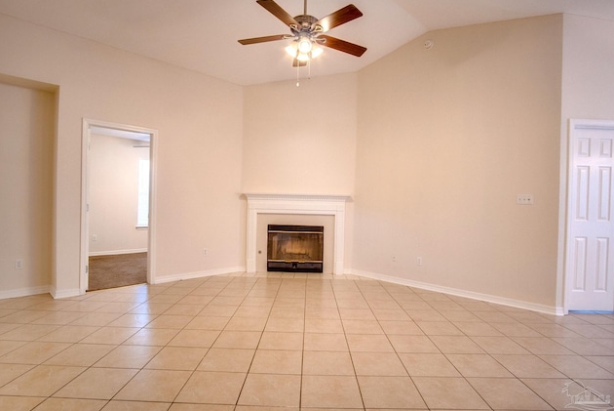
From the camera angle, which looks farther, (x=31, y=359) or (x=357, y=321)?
(x=357, y=321)

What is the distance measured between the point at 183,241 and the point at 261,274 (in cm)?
134

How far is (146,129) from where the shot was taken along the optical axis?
3965mm

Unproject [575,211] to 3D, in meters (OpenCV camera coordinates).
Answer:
(3.09, 0.07, 3.32)

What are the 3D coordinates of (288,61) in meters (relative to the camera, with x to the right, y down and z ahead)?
(-0.27, -2.12, 4.24)

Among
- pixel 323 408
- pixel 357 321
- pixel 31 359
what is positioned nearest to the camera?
pixel 323 408

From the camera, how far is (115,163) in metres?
6.33

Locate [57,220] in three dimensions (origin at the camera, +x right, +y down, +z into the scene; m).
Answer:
(-2.94, 0.17, 3.36)

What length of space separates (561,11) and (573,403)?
12.5 feet

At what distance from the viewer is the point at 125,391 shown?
1.77 m

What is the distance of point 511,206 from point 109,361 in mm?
4311

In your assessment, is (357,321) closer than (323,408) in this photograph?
No

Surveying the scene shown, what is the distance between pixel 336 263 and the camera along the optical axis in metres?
4.87

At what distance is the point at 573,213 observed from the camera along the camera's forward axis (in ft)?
10.9

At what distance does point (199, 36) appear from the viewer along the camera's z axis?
141 inches

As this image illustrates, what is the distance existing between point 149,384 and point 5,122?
3.60 m

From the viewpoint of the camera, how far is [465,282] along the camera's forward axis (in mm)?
3802

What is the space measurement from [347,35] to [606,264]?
414cm

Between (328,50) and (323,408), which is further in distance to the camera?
(328,50)

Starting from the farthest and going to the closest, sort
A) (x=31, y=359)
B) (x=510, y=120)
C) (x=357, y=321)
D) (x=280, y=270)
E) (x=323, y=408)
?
1. (x=280, y=270)
2. (x=510, y=120)
3. (x=357, y=321)
4. (x=31, y=359)
5. (x=323, y=408)

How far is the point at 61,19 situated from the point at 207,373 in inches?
155

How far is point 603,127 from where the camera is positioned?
328 cm

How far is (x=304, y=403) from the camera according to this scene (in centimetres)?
171
